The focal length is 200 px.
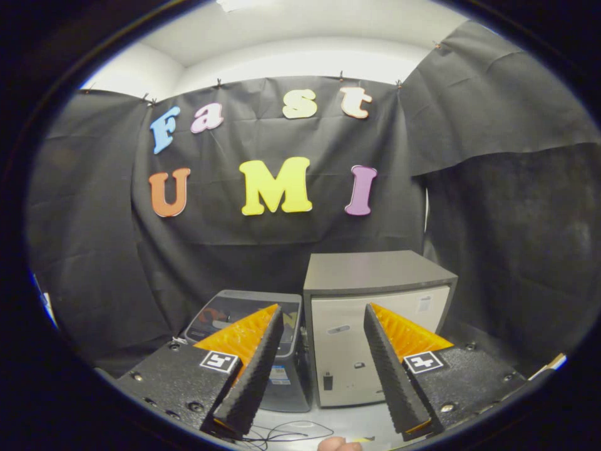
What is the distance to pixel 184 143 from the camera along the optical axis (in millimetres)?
919

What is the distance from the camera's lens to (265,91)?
2.868 ft

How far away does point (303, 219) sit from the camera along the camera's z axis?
0.957 meters

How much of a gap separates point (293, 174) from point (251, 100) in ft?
1.892

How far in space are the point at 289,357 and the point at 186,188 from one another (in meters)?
1.016

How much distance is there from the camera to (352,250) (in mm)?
970

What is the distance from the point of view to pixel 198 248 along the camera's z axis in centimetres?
99.6

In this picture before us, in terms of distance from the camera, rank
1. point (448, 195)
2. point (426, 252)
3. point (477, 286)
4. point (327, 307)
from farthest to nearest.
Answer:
point (426, 252) > point (448, 195) > point (477, 286) > point (327, 307)

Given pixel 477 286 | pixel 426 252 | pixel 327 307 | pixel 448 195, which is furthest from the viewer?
pixel 426 252

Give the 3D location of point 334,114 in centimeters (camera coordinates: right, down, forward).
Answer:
(15.6, -66.5, 89.3)

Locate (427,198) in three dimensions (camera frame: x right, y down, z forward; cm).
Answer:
(65.6, -16.5, 89.6)

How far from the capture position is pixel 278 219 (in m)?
0.961

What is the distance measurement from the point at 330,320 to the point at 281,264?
0.623 metres

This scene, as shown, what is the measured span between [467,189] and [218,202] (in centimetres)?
115.6

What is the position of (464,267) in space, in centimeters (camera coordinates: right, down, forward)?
(70.2, 20.9, 63.7)

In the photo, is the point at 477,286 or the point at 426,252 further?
the point at 426,252

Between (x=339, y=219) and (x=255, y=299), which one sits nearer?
(x=255, y=299)

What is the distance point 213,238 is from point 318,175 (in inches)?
25.29

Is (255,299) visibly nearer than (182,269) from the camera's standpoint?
Yes

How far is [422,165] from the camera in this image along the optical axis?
0.842 m

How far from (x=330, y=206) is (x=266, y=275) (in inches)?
20.08

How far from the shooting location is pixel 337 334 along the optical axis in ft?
1.268

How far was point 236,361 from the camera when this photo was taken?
0.221ft
